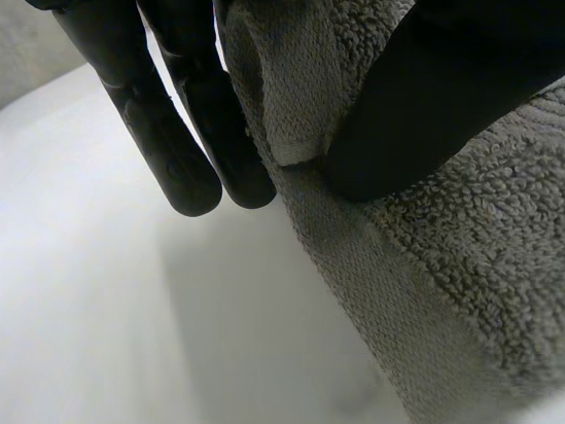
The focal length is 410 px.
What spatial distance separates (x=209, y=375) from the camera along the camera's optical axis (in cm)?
14.5

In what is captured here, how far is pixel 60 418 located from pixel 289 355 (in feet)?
0.31

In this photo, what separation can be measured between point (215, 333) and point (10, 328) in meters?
0.12

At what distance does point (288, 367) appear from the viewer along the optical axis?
5.35 inches

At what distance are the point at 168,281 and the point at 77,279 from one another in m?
0.06

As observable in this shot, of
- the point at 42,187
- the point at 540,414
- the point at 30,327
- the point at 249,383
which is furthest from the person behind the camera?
the point at 42,187

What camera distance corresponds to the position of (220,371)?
5.70 inches

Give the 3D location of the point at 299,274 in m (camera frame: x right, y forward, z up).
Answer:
(0.007, 0.162, -0.025)

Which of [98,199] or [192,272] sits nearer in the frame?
[192,272]

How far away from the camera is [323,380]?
0.13 meters

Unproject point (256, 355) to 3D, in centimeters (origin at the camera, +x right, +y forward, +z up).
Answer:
(-0.9, 14.3, -5.1)

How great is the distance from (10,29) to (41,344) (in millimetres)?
490

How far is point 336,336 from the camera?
0.452 ft

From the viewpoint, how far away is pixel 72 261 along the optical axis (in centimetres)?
22.9

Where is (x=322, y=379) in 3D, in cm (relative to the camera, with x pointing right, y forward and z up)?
(1.3, 12.9, -5.4)

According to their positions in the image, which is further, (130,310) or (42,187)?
(42,187)

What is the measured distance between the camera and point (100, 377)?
0.16 m

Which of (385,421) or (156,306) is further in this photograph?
(156,306)

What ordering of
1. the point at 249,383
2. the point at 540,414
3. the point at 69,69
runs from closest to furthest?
the point at 540,414
the point at 249,383
the point at 69,69

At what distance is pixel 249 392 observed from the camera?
135 millimetres

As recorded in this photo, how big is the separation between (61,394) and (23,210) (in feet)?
0.60

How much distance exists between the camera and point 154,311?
0.18 metres
